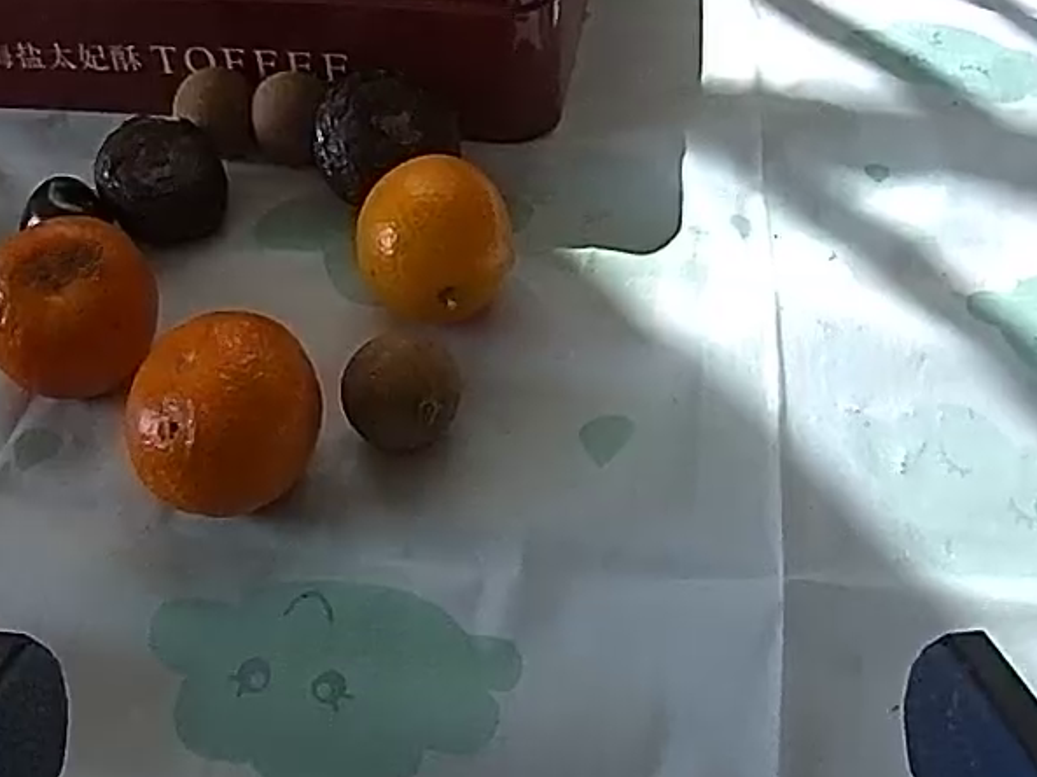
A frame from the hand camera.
the depth at the orange at 228,387? Reply in plain English. 19.6 cm or so.
To pick up the orange at 228,387, how wide is it across? Reply in plain English. Around 3.8 cm across.
